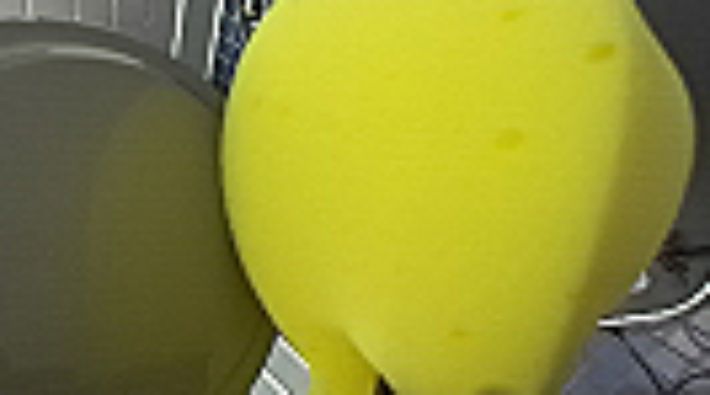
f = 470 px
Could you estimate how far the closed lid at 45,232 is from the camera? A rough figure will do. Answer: about 0.11 m
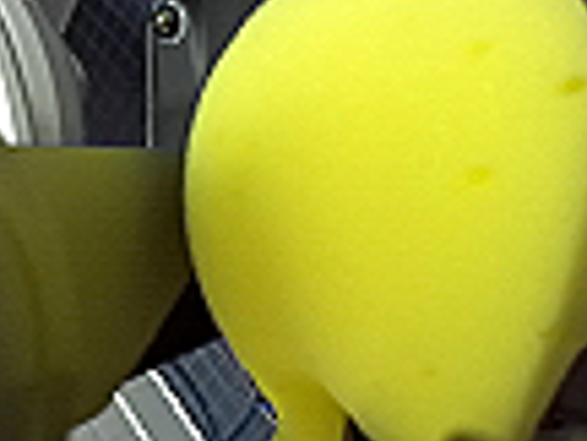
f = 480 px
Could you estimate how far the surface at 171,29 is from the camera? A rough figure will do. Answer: about 0.59 m
